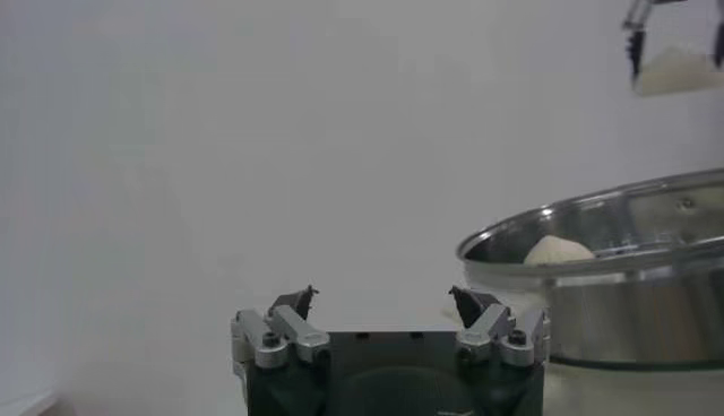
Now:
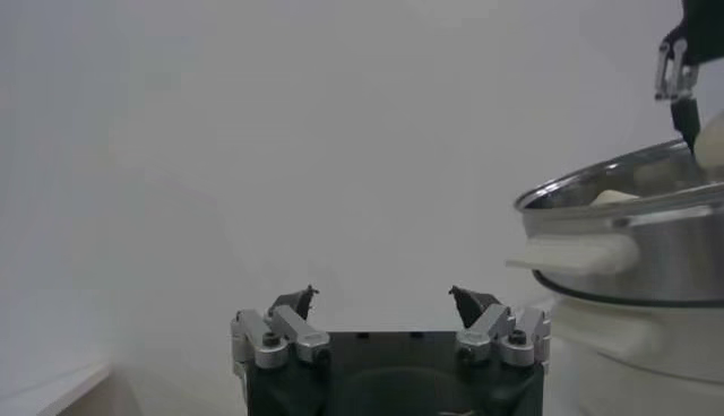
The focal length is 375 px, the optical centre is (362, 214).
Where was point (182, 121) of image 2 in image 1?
[147, 144]
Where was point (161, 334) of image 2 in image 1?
[114, 360]
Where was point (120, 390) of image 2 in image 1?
out of view
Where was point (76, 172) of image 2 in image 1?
[32, 191]
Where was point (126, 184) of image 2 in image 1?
[85, 205]
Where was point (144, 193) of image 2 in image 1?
[103, 215]
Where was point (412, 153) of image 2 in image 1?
[378, 183]
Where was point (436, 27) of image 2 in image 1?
[405, 61]
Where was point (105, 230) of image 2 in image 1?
[61, 251]
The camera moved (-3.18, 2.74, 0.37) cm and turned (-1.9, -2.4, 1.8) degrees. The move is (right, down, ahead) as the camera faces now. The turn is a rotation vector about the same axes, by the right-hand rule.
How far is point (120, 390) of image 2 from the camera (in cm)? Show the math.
Match in image 1: out of view, so can't triangulate
Depth by eye ≈ 60.5 cm
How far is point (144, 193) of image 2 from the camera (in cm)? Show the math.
Match in image 1: (103, 215)
Lens distortion: small
Without the rotation = (103, 215) rotated by (1.9, 2.4, -1.8) degrees = (125, 210)
Shift in x = 125 - 144 = -19 px
Pixels from centre = 125 - 362 = -237 px
Depth = (focal length × move right - pixels from centre × move ahead) / shift = (375 × (-3.18) - (-237) × 0.37) / (-19) = (-1192.5 - (-87.69)) / (-19) = -1104.81 / (-19) = 58.1 cm
